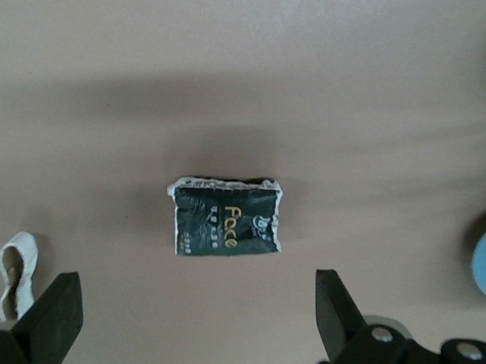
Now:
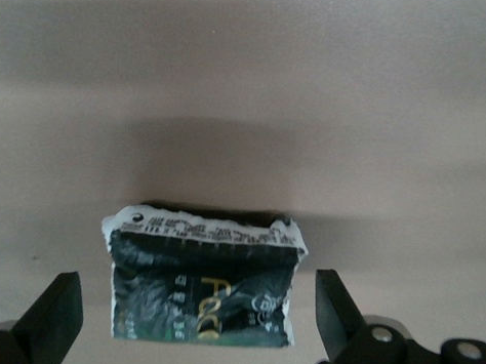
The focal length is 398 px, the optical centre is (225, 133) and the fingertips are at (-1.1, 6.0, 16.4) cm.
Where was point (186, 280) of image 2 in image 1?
[217, 209]
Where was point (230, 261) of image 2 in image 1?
[239, 198]
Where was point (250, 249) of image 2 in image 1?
[250, 191]
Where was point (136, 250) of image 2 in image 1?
[189, 196]
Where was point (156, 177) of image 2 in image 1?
[196, 162]
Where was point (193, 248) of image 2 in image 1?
[219, 193]
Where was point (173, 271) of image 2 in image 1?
[210, 205]
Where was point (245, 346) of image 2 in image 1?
[251, 252]
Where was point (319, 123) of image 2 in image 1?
[286, 124]
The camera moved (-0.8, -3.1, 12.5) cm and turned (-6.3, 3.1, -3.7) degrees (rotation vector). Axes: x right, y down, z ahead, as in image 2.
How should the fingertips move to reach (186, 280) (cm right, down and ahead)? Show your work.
In image 1: (217, 209)
Lens distortion: small
Without the rotation = (217, 209) rotated by (6.3, -3.1, 3.7) degrees = (192, 163)
Parallax in y = 163 - 280 = -117 px
Pixels from centre = 163 - 133 = 30 px
Depth = (focal length * move down - pixels from centre * move ahead) / parallax = (398 * (-3.1) - 30 * 12.5) / (-117) = (-1233.8 - 375) / (-117) = -1608.8 / (-117) = 13.8 cm
Right of the camera = (x - centre x) * depth / focal length = (186 - 225) * 13.8 / 398 = -1.4 cm
Down from the camera = (y - centre y) * depth / focal length = (280 - 133) * 13.8 / 398 = 5.1 cm
From the fingertips = (right, down, depth) - fingertips = (-1.4, 5.1, 13.8) - (-1.1, 6.0, 16.4) = (-0.3, -0.9, -2.6) cm
If I closed now, would that point be between the fingertips? maybe
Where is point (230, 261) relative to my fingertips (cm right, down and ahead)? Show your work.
In image 1: (239, 198)
Lens distortion: small
Without the rotation = (239, 198) rotated by (6.3, -3.1, 3.7) degrees = (215, 154)
Parallax in y = 154 - 261 = -107 px
Pixels from centre = 154 - 133 = 21 px
Depth = (focal length * move down - pixels from centre * move ahead) / parallax = (398 * (-3.1) - 21 * 12.5) / (-107) = (-1233.8 - 262.5) / (-107) = -1496.3 / (-107) = 14.0 cm
Right of the camera = (x - centre x) * depth / focal length = (230 - 225) * 14.0 / 398 = 0.2 cm
Down from the camera = (y - centre y) * depth / focal length = (261 - 133) * 14.0 / 398 = 4.5 cm
From the fingertips = (right, down, depth) - fingertips = (0.2, 4.5, 14.0) - (-1.1, 6.0, 16.4) = (1.3, -1.5, -2.4) cm
If I closed now, would that point be between the fingertips? maybe
